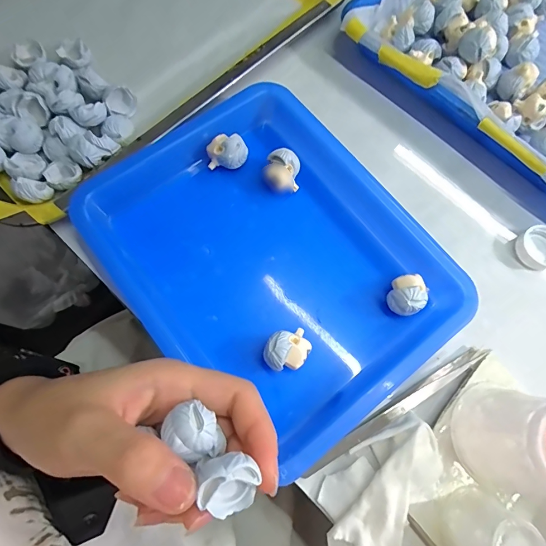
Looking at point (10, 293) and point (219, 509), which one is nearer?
point (219, 509)

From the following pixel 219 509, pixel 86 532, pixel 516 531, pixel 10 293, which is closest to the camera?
pixel 219 509

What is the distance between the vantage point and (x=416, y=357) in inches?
8.53

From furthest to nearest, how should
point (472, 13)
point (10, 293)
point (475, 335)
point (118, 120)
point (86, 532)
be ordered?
point (10, 293)
point (472, 13)
point (118, 120)
point (475, 335)
point (86, 532)

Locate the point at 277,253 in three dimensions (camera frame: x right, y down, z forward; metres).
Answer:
(0.003, -0.014, 0.257)

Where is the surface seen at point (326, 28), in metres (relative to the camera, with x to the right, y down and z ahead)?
(0.045, -0.206, 0.313)

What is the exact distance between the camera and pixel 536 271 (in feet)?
0.862

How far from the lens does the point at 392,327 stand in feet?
0.803

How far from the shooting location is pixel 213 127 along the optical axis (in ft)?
0.867

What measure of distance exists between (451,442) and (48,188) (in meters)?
0.301

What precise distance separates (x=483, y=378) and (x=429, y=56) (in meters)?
0.246

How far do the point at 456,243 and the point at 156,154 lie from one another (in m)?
0.222

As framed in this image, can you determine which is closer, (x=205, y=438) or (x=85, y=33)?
(x=205, y=438)

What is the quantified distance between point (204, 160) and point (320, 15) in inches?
6.46

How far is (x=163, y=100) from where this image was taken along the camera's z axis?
29.3 cm

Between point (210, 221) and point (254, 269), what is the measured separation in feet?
0.155

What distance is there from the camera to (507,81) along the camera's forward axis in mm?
291

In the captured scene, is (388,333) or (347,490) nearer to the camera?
(347,490)

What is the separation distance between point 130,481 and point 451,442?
18.1cm

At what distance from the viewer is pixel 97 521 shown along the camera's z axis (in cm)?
20.3

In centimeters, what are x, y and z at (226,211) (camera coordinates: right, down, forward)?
(-3.3, -4.4, 26.5)

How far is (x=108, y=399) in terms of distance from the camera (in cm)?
15.6

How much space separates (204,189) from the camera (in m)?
0.270
